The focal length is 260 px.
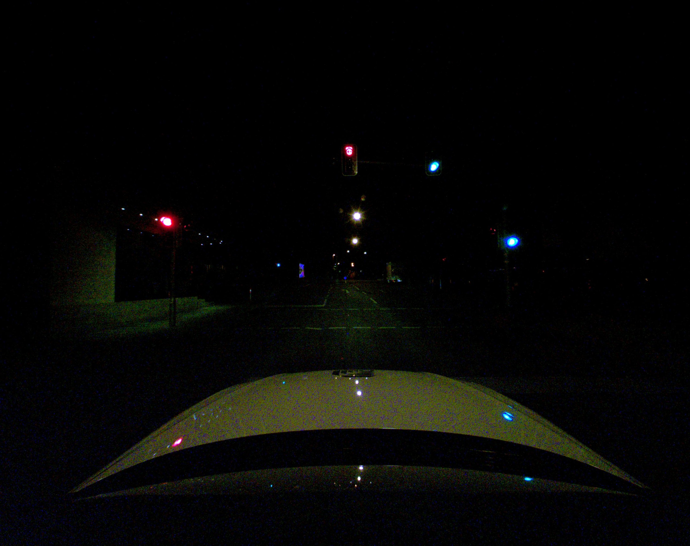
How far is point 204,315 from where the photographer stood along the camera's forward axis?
9.38m

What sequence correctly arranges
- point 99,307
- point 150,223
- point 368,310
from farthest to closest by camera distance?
point 368,310 > point 150,223 > point 99,307

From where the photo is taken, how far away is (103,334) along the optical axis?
6514 mm

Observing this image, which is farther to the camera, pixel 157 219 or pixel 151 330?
pixel 157 219

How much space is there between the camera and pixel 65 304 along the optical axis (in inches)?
239

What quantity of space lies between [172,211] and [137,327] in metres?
4.25

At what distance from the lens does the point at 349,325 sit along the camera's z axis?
7.60 metres

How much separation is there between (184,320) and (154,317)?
1.22 metres

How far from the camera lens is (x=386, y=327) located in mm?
7226

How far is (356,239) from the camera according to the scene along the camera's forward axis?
4904 cm

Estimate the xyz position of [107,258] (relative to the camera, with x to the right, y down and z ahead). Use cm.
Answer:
(-668, -35, 712)

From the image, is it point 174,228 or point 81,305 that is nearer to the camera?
point 81,305

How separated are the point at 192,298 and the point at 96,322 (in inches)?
159

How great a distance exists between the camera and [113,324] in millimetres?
7270

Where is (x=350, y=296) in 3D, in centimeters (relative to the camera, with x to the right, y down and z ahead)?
(8, 167, 1773)

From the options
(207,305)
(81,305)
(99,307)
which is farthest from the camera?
(207,305)

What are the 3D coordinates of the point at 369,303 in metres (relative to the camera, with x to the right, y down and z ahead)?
(1.02, 1.64, 13.26)

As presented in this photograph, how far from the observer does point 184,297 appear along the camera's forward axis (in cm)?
1036

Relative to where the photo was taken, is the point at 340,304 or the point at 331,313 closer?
the point at 331,313

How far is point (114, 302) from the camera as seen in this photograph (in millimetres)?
7292

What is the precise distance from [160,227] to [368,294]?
13.6m

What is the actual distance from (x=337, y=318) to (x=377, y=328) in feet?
7.47

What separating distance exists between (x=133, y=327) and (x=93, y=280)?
5.16 ft
